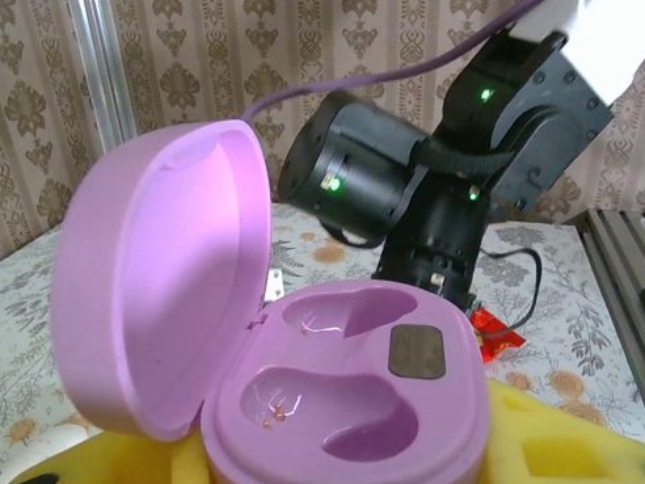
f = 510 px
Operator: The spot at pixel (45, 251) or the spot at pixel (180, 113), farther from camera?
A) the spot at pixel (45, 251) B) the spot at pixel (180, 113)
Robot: B) the spot at pixel (180, 113)
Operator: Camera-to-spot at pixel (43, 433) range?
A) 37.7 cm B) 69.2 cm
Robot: A) 37.7 cm
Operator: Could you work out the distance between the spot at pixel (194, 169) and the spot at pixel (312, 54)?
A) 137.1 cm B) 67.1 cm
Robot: B) 67.1 cm
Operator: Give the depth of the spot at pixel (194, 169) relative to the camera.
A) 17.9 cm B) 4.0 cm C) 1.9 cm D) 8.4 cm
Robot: D) 8.4 cm
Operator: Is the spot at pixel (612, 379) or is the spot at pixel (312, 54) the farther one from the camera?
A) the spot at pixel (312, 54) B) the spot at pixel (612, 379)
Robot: A) the spot at pixel (312, 54)
